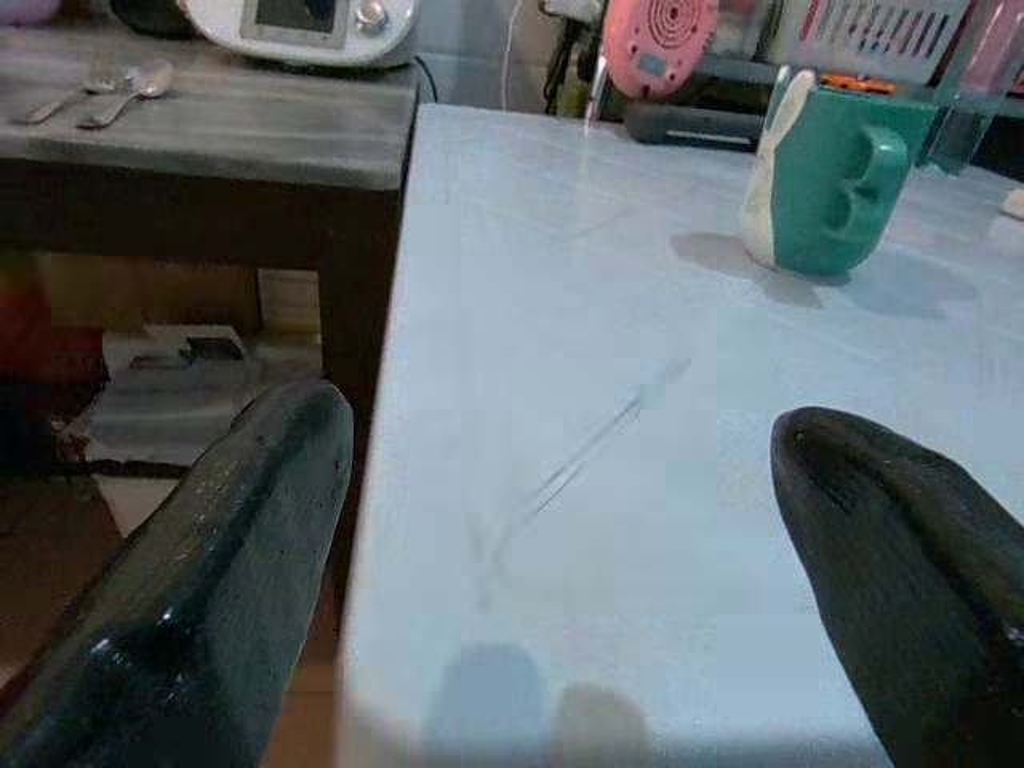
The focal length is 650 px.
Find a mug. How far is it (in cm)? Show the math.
Position in the image: (824, 180)
Opposite edges: (762, 142), (893, 205)
Size in pixels = √((893 - 762)² + (205 - 142)²) = 145 px
Real size ≈ 7.8 cm
Distance from the camera = focal length × real size / size in pixels = 650 × 7.8 / 145 = 35.0 cm
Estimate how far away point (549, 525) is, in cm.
17.5
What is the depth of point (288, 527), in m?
0.076
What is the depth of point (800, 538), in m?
0.094
